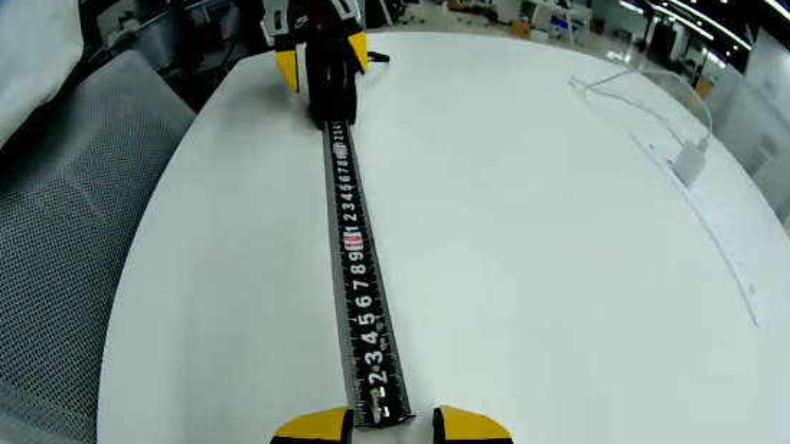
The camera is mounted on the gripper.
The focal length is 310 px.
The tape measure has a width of 0.026m.
